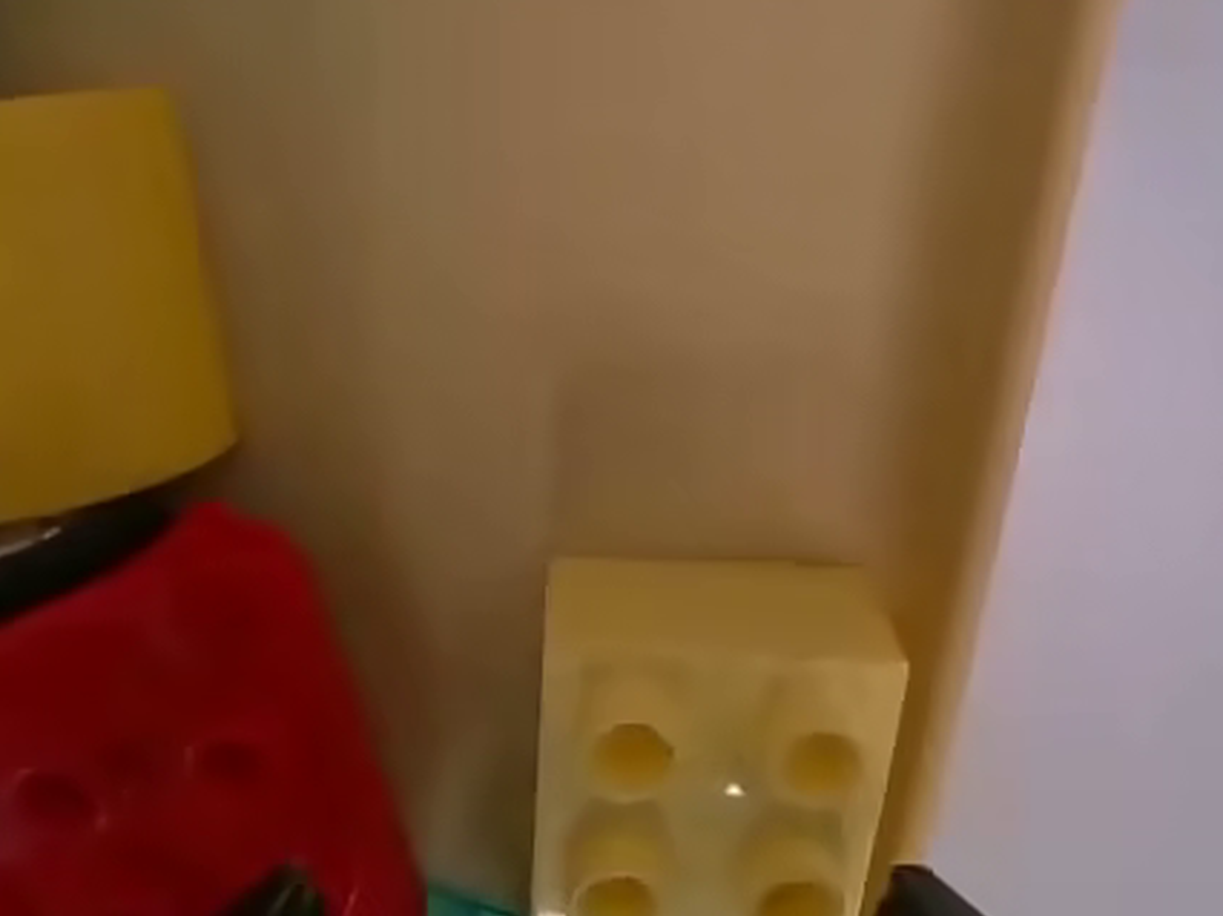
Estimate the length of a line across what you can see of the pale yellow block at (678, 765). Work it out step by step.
True size ~ 3.2 cm
Endpoints: (541, 759), (885, 775)
Apparent size = sqrt((885 - 541)**2 + (775 - 759)**2) = 344 px
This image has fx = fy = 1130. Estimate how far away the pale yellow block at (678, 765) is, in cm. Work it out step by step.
Distance = focal length * true size / apparent size = 1130 * 3.2 / 344 = 10.5 cm
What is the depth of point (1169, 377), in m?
0.109
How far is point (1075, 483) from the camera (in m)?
0.113
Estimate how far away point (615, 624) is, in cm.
10.3
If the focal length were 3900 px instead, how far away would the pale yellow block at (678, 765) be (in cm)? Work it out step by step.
Distance = focal length * true size / apparent size = 3900 * 3.2 / 344 = 36.3 cm
